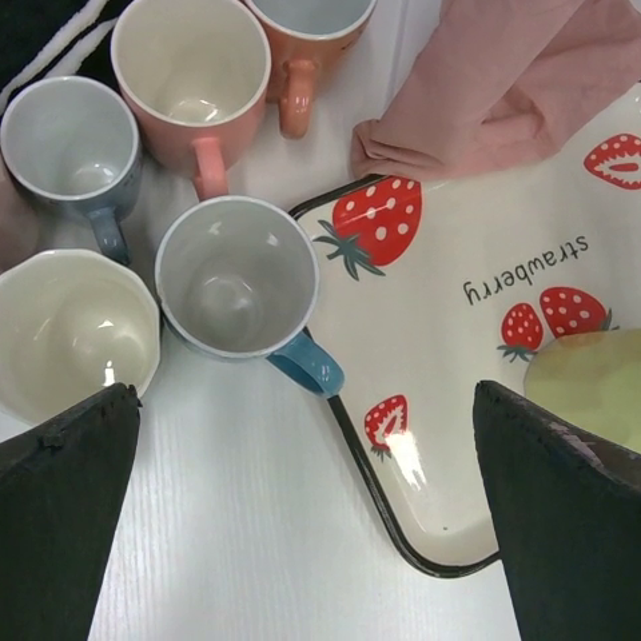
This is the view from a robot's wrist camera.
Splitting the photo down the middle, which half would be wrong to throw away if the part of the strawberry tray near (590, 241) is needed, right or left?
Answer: right
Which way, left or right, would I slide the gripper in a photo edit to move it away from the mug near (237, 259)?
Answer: right
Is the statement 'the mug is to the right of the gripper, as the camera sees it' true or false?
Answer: false
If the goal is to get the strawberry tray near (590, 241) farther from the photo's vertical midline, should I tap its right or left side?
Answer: left
